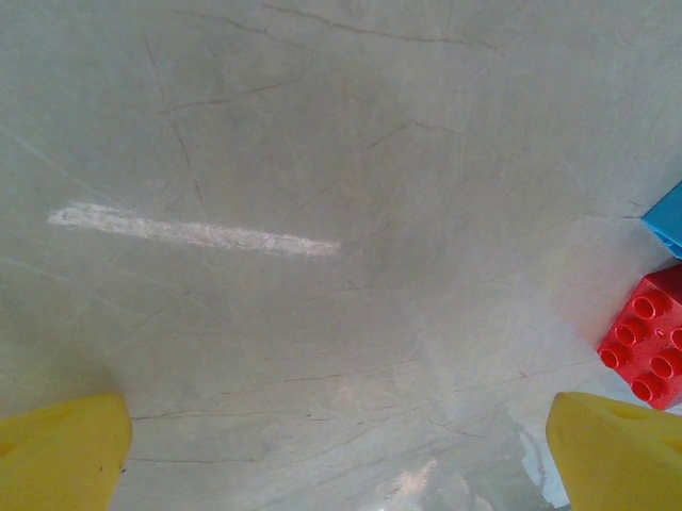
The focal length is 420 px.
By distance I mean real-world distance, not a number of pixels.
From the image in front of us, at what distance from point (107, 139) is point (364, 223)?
5.0 cm

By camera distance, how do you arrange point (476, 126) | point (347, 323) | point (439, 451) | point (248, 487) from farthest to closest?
point (439, 451), point (248, 487), point (347, 323), point (476, 126)

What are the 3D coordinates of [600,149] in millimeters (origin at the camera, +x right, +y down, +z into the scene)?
(65, -26, 102)

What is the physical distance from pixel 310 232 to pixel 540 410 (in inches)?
7.29

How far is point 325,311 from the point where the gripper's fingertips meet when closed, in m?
0.024

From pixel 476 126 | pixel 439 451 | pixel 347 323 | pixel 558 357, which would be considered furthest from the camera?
pixel 439 451

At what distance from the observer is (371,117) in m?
0.075

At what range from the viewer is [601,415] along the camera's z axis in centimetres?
7.6

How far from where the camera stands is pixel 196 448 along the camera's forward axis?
122 millimetres

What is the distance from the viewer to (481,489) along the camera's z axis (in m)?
0.268

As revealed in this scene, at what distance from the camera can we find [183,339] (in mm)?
92

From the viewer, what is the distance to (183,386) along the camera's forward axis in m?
0.102

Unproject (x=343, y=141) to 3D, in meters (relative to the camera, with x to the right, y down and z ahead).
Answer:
(0.002, -0.021, 0.076)

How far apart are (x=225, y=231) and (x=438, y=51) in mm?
49

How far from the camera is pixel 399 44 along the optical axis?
68mm

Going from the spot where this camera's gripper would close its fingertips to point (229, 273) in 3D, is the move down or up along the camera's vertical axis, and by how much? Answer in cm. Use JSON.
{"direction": "up", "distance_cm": 3.2}

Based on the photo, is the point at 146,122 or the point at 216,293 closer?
the point at 146,122

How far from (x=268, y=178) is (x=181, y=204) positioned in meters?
0.016

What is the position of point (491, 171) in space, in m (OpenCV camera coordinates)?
(0.035, -0.019, 0.093)

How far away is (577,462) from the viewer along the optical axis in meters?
0.083

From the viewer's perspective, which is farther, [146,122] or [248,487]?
[248,487]

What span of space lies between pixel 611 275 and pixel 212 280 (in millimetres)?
136

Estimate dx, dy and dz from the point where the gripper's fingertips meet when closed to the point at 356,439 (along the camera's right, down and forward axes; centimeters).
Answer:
(0.7, 3.3, 6.3)

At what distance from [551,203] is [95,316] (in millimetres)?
110

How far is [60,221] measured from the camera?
0.218 feet

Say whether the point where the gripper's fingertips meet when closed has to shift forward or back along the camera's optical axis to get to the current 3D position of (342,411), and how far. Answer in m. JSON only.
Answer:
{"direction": "forward", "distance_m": 0.045}

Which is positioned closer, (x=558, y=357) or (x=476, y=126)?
(x=476, y=126)
